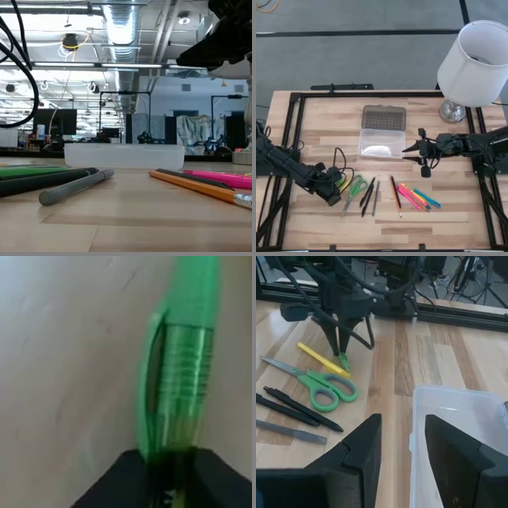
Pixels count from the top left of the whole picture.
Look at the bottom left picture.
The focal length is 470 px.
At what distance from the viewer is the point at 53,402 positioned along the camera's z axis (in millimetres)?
92

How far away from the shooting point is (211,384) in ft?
0.31

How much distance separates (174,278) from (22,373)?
0.114 feet

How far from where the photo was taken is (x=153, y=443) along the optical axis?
0.09 meters

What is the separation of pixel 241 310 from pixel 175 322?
14 mm

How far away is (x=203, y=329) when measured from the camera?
0.09 metres

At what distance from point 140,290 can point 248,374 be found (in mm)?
27

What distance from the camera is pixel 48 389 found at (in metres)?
0.09

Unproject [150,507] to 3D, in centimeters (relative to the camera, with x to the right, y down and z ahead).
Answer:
(0.5, 2.5, 9.3)

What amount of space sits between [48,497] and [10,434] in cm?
1.5

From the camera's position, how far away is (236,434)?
95 millimetres

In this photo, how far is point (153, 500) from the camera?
93mm

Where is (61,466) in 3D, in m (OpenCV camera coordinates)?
(-0.013, 0.017, 0.094)

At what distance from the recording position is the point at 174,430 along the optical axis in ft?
0.30
